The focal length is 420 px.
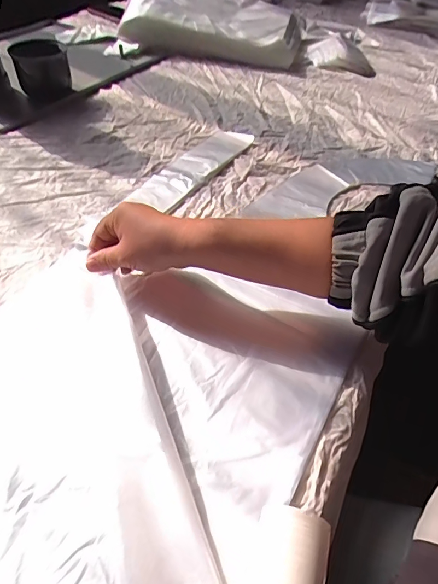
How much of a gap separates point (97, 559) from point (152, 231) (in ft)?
0.821

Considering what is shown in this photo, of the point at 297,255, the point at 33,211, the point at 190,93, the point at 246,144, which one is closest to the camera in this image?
the point at 297,255

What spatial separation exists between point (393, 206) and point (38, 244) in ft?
1.206

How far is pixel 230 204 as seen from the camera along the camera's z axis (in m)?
0.540

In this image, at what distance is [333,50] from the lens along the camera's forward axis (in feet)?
2.966

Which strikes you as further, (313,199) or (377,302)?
(313,199)

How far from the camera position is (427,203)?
0.292 meters

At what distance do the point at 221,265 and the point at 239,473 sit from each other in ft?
0.564

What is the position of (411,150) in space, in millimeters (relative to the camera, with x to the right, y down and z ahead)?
(294, -216, 643)

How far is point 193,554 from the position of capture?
10.28 inches

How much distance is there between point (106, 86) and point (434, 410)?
74.9cm

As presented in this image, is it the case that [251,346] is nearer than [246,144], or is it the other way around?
[251,346]

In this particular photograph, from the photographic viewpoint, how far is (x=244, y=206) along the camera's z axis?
21.26 inches

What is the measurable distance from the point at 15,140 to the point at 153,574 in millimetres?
609

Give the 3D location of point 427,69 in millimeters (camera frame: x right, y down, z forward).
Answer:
(461, -491, 935)

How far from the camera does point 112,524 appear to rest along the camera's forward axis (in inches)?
10.70

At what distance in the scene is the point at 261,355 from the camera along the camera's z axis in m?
0.382

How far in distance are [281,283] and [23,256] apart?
0.925 ft

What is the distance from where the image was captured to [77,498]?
0.284 m

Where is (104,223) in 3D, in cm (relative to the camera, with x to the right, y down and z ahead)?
(-10.8, -6.4, 39.8)

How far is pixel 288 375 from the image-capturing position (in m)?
0.367

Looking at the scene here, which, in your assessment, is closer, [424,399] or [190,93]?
[424,399]

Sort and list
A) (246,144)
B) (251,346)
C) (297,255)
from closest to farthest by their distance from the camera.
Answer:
(297,255), (251,346), (246,144)
